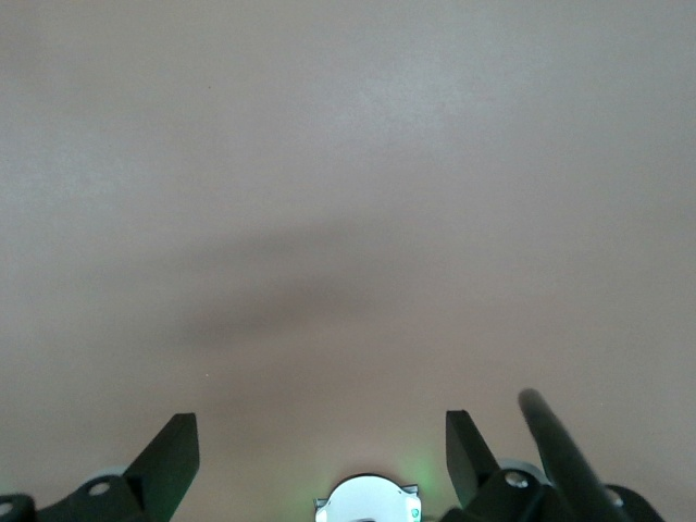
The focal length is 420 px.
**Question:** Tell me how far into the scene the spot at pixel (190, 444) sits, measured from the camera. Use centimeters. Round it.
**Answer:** 14 cm

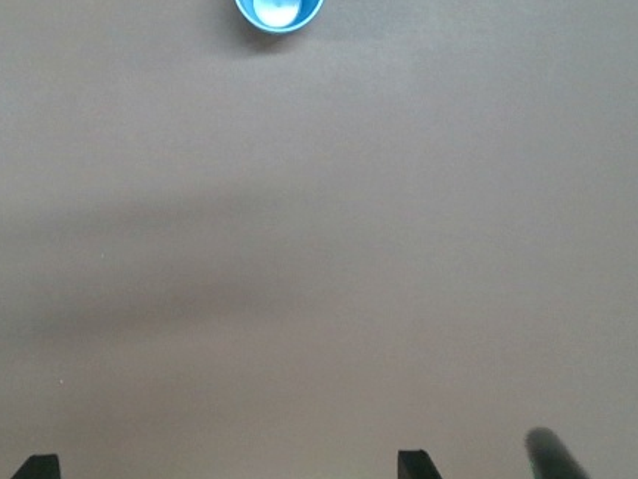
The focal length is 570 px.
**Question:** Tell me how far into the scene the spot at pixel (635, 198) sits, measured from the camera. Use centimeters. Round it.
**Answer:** 64 cm

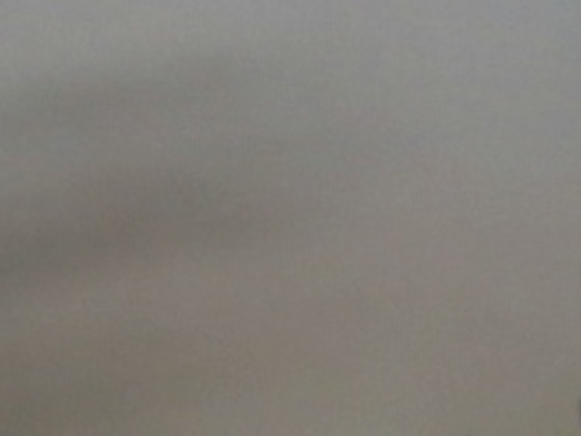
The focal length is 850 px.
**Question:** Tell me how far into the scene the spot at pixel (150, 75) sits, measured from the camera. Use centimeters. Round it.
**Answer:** 63 cm

